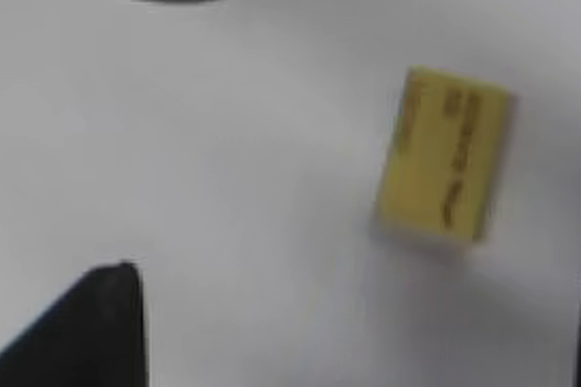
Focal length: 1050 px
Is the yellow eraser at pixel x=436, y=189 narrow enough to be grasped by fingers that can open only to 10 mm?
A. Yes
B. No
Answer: B.
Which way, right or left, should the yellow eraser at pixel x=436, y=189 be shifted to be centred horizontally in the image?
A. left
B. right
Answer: A.
